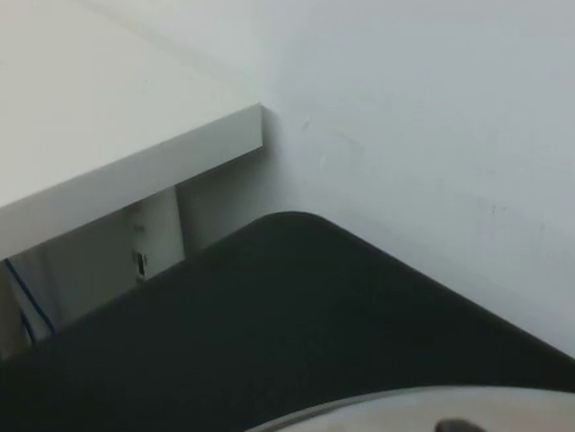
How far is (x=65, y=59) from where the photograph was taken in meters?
0.577

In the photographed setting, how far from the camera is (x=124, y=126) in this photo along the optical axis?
0.504m

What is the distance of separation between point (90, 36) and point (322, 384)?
0.385 meters

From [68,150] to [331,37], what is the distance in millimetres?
167

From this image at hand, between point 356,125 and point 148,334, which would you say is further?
point 356,125

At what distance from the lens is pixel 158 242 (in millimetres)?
594

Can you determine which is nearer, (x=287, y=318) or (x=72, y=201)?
(x=287, y=318)

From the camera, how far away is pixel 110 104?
524 millimetres

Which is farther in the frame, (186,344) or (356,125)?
(356,125)

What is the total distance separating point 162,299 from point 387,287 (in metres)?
0.101

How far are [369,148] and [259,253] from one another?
0.388 ft

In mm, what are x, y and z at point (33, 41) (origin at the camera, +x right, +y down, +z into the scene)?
(-185, -126, 600)

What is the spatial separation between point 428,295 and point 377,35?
0.506 feet

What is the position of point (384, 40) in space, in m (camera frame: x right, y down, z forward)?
(0.051, -0.092, 0.433)

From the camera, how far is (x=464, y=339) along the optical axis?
332 mm

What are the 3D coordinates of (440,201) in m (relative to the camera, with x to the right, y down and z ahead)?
(0.083, -0.008, 0.441)

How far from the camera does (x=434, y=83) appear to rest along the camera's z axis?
1.369 feet

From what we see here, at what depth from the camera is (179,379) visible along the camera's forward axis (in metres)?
0.320

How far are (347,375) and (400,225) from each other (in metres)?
0.171

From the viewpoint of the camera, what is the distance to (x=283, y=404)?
1.009 ft

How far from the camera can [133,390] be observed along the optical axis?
31.7 cm
